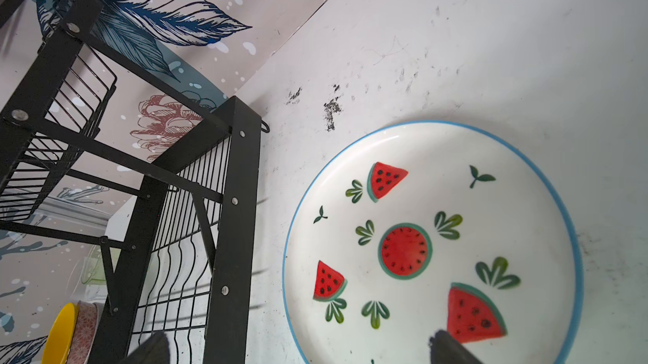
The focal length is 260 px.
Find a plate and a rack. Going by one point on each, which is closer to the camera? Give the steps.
Plate: at (432, 239), depth ≈ 19.0 cm
Rack: at (178, 284), depth ≈ 39.6 cm
Comparison: 19.0 < 39.6
Closer: plate
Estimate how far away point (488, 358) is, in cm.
14.6
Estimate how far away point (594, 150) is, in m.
0.166
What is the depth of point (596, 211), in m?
0.157
